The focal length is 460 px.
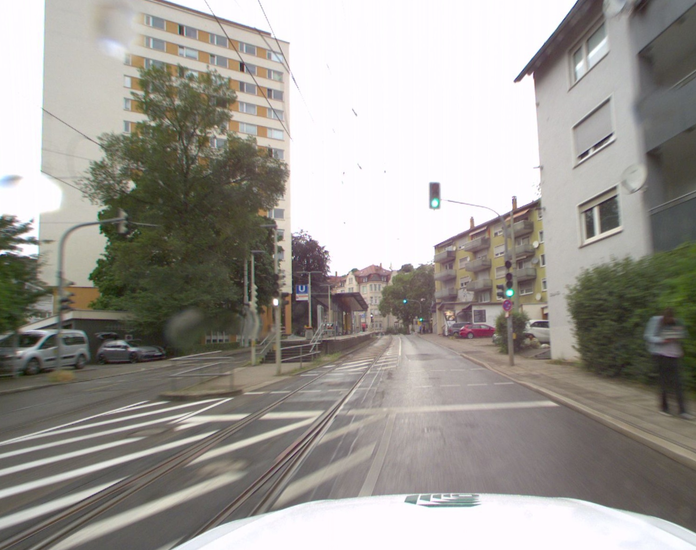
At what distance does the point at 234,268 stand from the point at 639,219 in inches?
1470

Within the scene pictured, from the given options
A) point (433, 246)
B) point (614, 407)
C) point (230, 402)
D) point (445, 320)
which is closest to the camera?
point (614, 407)

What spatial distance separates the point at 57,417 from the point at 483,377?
375 inches

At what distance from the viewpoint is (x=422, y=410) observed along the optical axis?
7.83 m

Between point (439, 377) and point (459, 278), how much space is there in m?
53.9

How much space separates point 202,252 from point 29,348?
15.3 metres

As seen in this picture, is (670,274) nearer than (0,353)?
Yes

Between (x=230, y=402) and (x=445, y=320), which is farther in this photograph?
(x=445, y=320)

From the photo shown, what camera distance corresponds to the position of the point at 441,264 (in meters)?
69.4

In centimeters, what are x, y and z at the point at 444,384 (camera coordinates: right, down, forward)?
(249, 273, 1110)

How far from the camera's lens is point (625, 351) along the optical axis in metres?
9.22

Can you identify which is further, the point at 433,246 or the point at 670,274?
the point at 433,246

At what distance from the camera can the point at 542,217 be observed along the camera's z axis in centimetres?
1654

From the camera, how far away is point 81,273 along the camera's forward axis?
54.7 meters

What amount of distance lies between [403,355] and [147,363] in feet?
43.3

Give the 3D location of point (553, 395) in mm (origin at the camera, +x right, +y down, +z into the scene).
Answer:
(4036, 2312, 8160)

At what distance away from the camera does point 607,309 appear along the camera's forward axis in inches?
399

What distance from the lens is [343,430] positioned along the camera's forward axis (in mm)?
6726

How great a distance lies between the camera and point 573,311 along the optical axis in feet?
40.3

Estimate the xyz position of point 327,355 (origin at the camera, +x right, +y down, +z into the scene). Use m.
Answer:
(-0.87, 4.07, 23.54)

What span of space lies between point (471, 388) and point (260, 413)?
4.63m

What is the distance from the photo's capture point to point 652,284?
26.1 ft

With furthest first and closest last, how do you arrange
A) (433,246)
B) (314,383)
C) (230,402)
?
(433,246) > (314,383) > (230,402)
